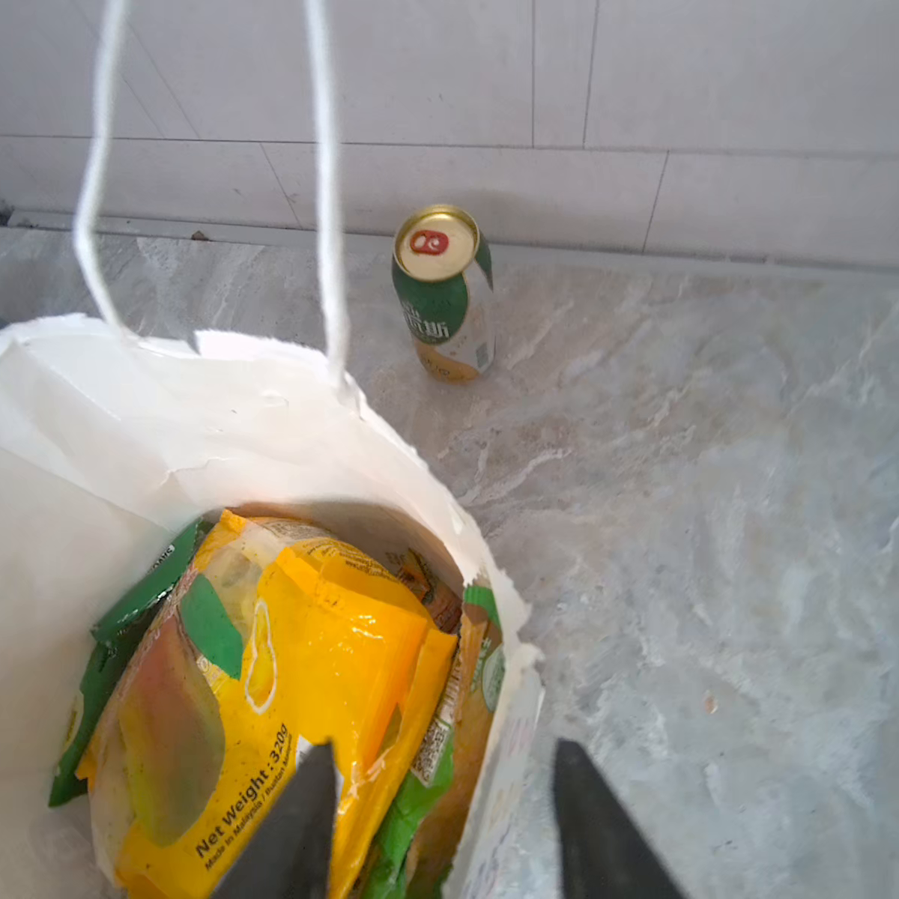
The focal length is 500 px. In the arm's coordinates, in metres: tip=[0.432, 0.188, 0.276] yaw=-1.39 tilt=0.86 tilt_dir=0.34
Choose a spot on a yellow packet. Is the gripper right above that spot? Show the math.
Yellow packet: at (291, 653)
Where the gripper would land: (508, 720)
Gap right in the picture ≈ -0.064 m
Gap up in the picture ≈ 0.026 m
Picture right, in the arm's axes = (cos(yaw), sin(yaw)) = (cos(-1.39), sin(-1.39)) = (0.180, -0.984)
Picture up, in the arm's axes = (-sin(yaw), cos(yaw)) = (0.984, 0.180)
Move = gap right × picture right + gap up × picture up = -0.064 × (0.180, -0.984) + 0.026 × (0.984, 0.180) = (0.014, 0.068) m
Target = tip + move = (0.432, 0.188) + (0.014, 0.068) = (0.446, 0.256) m
Distance to move = √(0.014² + 0.068²) = 0.069 m
Lined up (within 0.02 m)? 0.069 ≥ 0.02, so no
